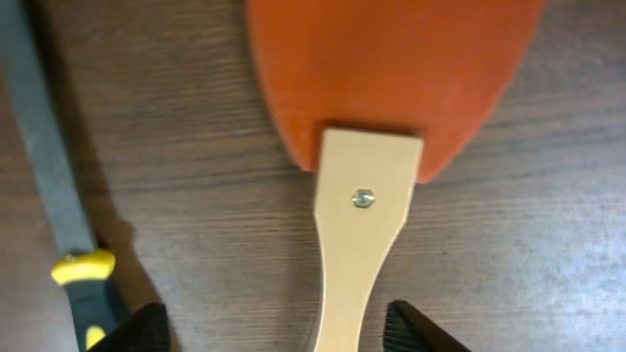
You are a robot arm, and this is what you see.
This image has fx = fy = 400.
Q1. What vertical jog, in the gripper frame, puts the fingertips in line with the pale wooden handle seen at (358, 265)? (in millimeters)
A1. 24 millimeters down

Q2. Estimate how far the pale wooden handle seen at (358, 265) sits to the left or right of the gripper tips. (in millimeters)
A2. 31 millimeters to the right

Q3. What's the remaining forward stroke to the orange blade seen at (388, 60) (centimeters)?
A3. 7.1 centimeters

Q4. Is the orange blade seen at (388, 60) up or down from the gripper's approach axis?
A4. up

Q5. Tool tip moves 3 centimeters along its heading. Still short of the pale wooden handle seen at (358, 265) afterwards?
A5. yes

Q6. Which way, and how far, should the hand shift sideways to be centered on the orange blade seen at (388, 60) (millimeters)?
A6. 39 millimeters to the right

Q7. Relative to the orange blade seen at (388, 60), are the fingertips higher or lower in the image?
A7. lower

